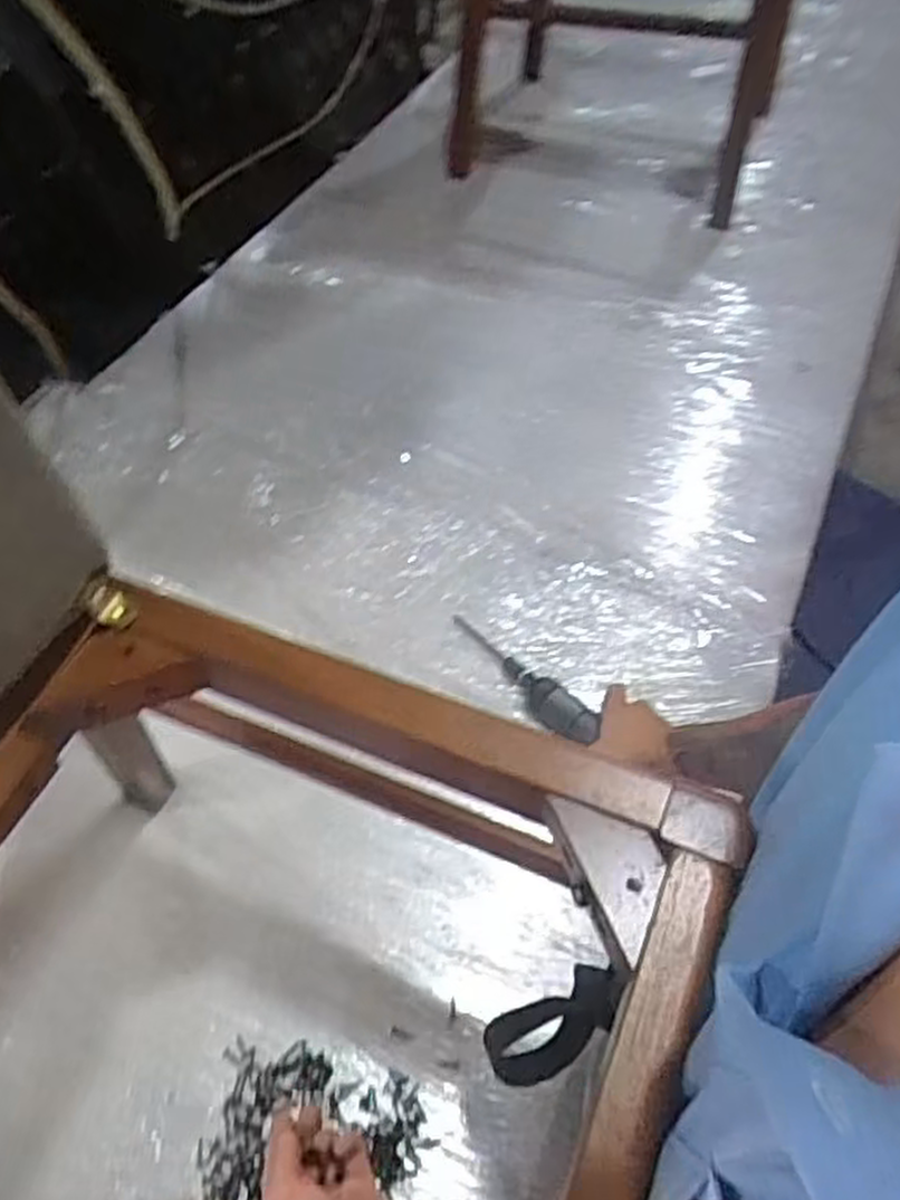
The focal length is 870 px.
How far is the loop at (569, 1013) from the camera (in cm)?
58.2
